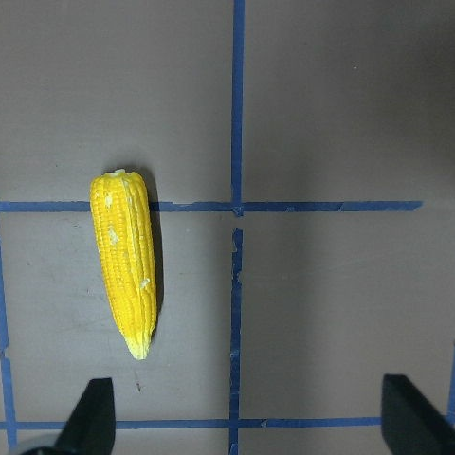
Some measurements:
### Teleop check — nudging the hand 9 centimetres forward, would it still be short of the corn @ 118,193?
yep

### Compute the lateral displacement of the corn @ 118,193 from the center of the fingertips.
That's 3.7 inches left.

